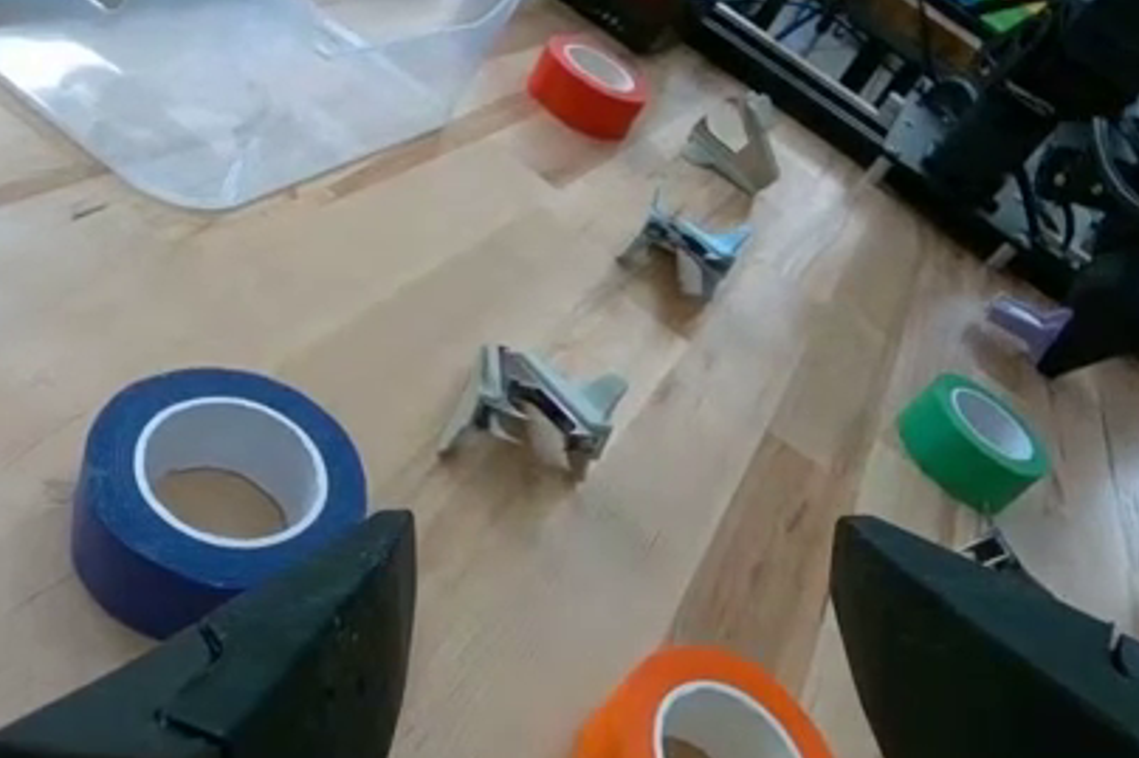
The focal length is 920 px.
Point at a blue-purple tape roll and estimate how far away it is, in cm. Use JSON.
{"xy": [204, 418], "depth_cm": 21.8}
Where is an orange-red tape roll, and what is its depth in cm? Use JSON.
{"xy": [697, 697], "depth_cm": 22.7}
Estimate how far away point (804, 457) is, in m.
0.367
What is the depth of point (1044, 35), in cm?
59.6
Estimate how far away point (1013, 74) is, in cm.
61.8
